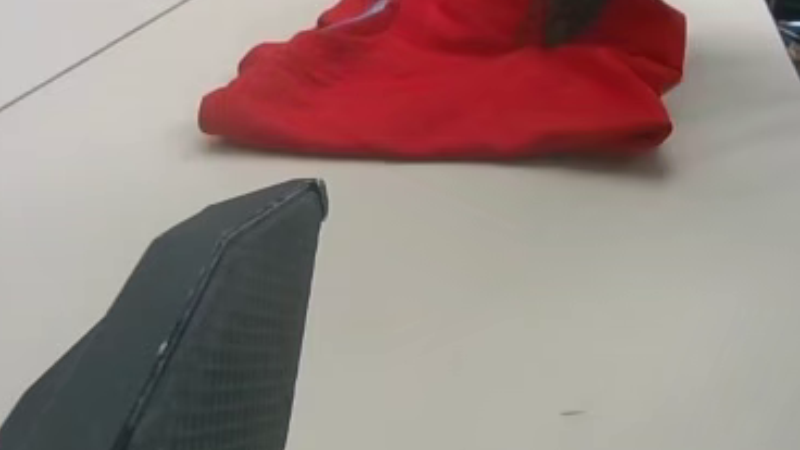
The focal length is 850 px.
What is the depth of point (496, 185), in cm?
36.0
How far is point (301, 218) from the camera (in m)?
0.091
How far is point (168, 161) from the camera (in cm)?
35.8
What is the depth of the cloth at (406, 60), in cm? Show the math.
Real size ≈ 23.8 cm
Edges: (239, 68), (682, 48)
Size in pixels = √((682 - 239)² + (68 - 48)²) = 443 px
Distance = focal length · real size / size in pixels = 850 · 23.8 / 443 = 45.7 cm
